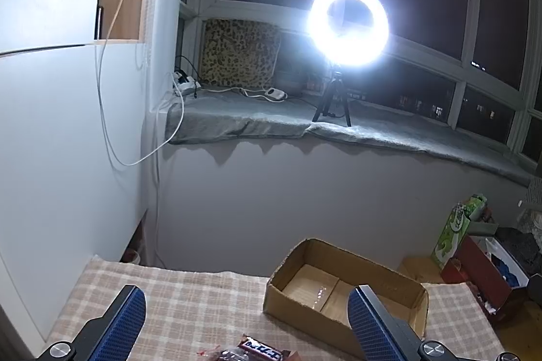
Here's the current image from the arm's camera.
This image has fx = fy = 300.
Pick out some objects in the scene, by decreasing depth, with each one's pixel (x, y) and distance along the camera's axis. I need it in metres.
- white power strip: [273, 94]; 1.156 m
- cardboard box: [309, 292]; 0.508 m

